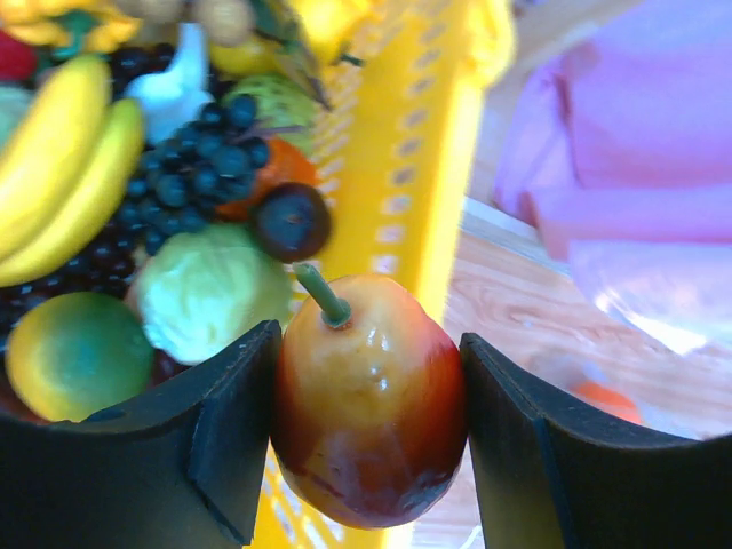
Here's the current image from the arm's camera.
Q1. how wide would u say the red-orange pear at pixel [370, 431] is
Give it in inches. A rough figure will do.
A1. 2

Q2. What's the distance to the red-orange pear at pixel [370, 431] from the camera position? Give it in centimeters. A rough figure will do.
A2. 10

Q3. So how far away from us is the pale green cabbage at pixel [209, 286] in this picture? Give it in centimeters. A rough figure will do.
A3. 26

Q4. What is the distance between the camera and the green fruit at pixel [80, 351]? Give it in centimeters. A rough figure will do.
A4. 24

